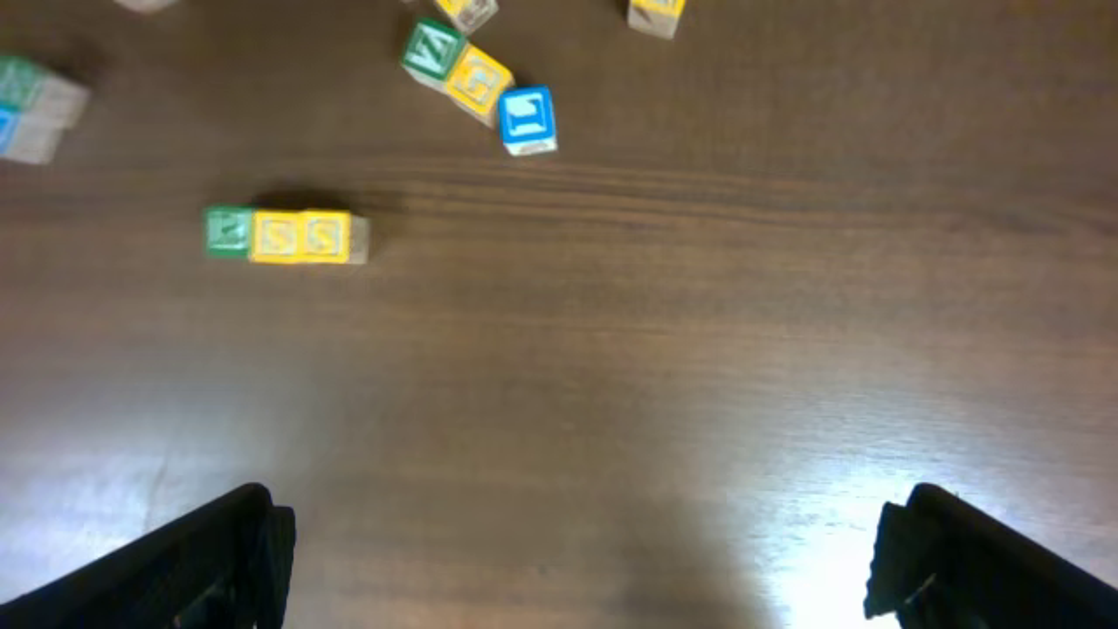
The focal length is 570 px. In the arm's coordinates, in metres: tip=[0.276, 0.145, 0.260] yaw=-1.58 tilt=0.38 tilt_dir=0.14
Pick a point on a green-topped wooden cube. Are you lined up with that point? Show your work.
Green-topped wooden cube: at (227, 217)
Where the gripper would land: (581, 343)
Error right in the image: about -0.218 m
Error up in the image: about 0.079 m
Image right, in the arm's axes = (cos(yaw), sin(yaw)) = (cos(-1.58), sin(-1.58)) = (-0.009, -1.000)
Image up, in the arm's axes = (-sin(yaw), cos(yaw)) = (1.000, -0.009)
Move = error right * image right + error up * image up = -0.218 * (-0.009, -1.000) + 0.079 * (1.000, -0.009) = (0.081, 0.217) m
Goal = tip + move = (0.276, 0.145) + (0.081, 0.217) = (0.357, 0.362) m
Length of the move = sqrt(0.081^2 + 0.217^2) = 0.232 m
Lined up (within 0.02 m)? 0.232 >= 0.02, so no
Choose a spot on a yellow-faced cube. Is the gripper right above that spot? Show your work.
Yellow-faced cube: at (479, 81)
Where the gripper would land: (581, 343)
Error right in the image: about -0.060 m
Error up in the image: about 0.158 m
Image right, in the arm's axes = (cos(yaw), sin(yaw)) = (cos(-1.58), sin(-1.58)) = (-0.009, -1.000)
Image up, in the arm's axes = (-sin(yaw), cos(yaw)) = (1.000, -0.009)
Move = error right * image right + error up * image up = -0.060 * (-0.009, -1.000) + 0.158 * (1.000, -0.009) = (0.159, 0.059) m
Goal = tip + move = (0.276, 0.145) + (0.159, 0.059) = (0.435, 0.204) m
Length of the move = sqrt(0.159^2 + 0.059^2) = 0.170 m
Lined up (within 0.02 m)? 0.170 >= 0.02, so no
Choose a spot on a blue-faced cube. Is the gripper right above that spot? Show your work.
Blue-faced cube: at (526, 114)
Where the gripper would land: (581, 343)
Error right in the image: about -0.032 m
Error up in the image: about 0.139 m
Image right, in the arm's axes = (cos(yaw), sin(yaw)) = (cos(-1.58), sin(-1.58)) = (-0.009, -1.000)
Image up, in the arm's axes = (-sin(yaw), cos(yaw)) = (1.000, -0.009)
Move = error right * image right + error up * image up = -0.032 * (-0.009, -1.000) + 0.139 * (1.000, -0.009) = (0.139, 0.031) m
Goal = tip + move = (0.276, 0.145) + (0.139, 0.031) = (0.415, 0.176) m
Length of the move = sqrt(0.139^2 + 0.031^2) = 0.142 m
Lined up (within 0.02 m)? 0.142 >= 0.02, so no
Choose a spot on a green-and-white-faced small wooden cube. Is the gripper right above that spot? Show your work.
Green-and-white-faced small wooden cube: at (437, 42)
Where the gripper would land: (581, 343)
Error right in the image: about -0.086 m
Error up in the image: about 0.181 m
Image right, in the arm's axes = (cos(yaw), sin(yaw)) = (cos(-1.58), sin(-1.58)) = (-0.009, -1.000)
Image up, in the arm's axes = (-sin(yaw), cos(yaw)) = (1.000, -0.009)
Move = error right * image right + error up * image up = -0.086 * (-0.009, -1.000) + 0.181 * (1.000, -0.009) = (0.182, 0.084) m
Goal = tip + move = (0.276, 0.145) + (0.182, 0.084) = (0.458, 0.229) m
Length of the move = sqrt(0.182^2 + 0.084^2) = 0.200 m
Lined up (within 0.02 m)? 0.200 >= 0.02, so no
